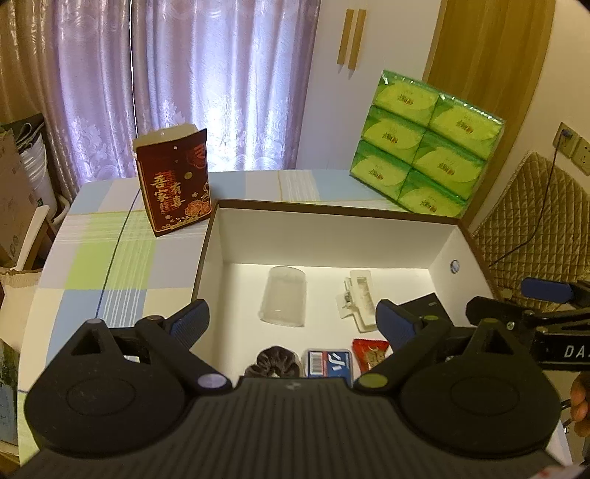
Q1. What distance separates the red packet near (370, 354) from the dark red gift box near (173, 184)? Reply in plain English.
A1. The distance of the red packet near (370, 354) from the dark red gift box near (173, 184) is about 33.5 cm.

Q2. What's the camera's distance to point (372, 351)? Reply in plain English.
A2. From the viewpoint of this photo, point (372, 351) is 29.3 cm away.

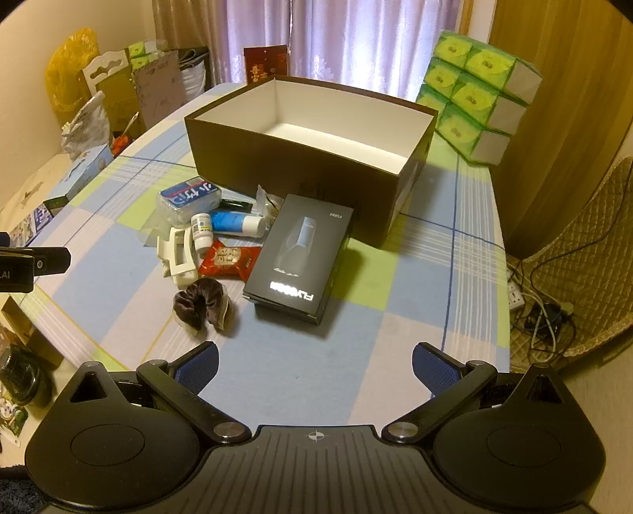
Q3. What distance separates the white clip near (178, 257) from the little bottle near (200, 231)? Reply in plain English.
A3. The distance of the white clip near (178, 257) from the little bottle near (200, 231) is about 4.3 cm.

Q4. What's the camera's distance to the table near (427, 276)? Reply in plain English.
A4. From the viewpoint of this photo, the table near (427, 276) is 35.8 cm away.

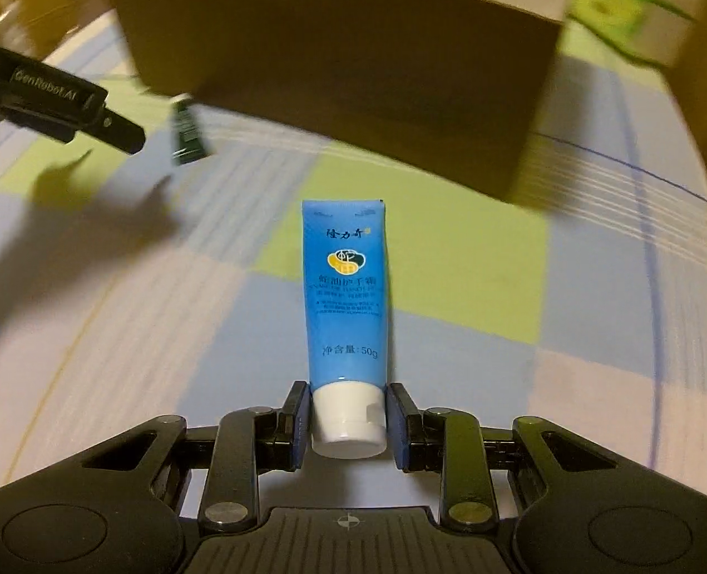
Q5. What distance separates the blue tube near (346, 293) from the checked tabletop near (460, 254)? Reply in plain English.
A5. The distance of the blue tube near (346, 293) from the checked tabletop near (460, 254) is about 8.6 cm.

Q6. What's the camera's distance to the blue tube near (346, 293)? Reply in plain English.
A6. From the viewpoint of this photo, the blue tube near (346, 293) is 15.0 cm away.

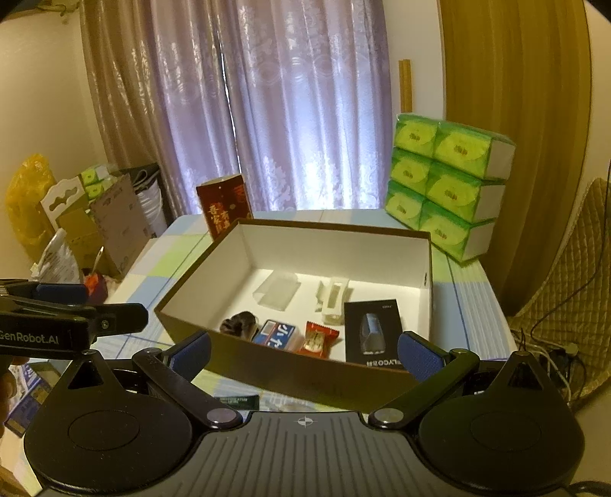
Q7. What distance separates the dark packet near (237, 400) from the candy wrapper near (319, 338)? Reply in plain English.
A7. The distance of the dark packet near (237, 400) from the candy wrapper near (319, 338) is about 14.3 cm.

Q8. What's the camera's distance to the dark packet near (237, 400)? Reply in plain English.
A8. From the viewpoint of this photo, the dark packet near (237, 400) is 34.3 cm away.

